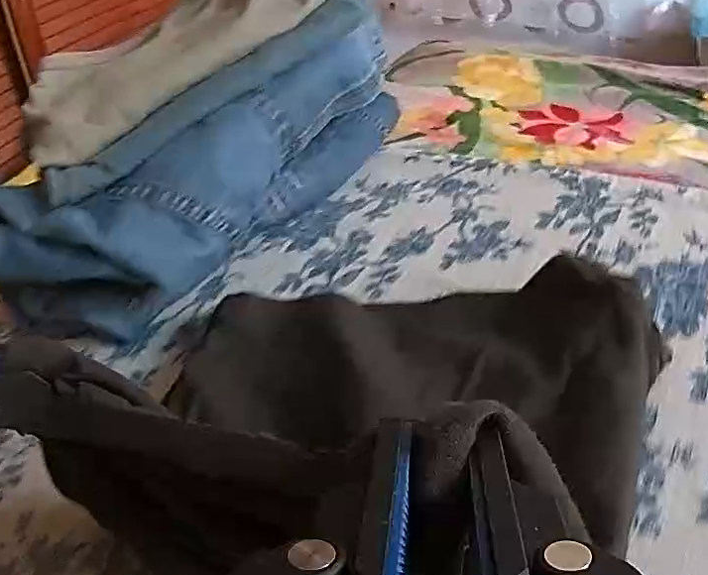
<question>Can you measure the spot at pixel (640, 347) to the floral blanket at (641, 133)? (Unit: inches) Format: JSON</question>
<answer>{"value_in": 36.1}</answer>
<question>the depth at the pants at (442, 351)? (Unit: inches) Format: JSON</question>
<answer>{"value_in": 10.6}</answer>
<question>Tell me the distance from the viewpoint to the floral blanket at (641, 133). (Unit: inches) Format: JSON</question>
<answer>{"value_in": 39.2}</answer>
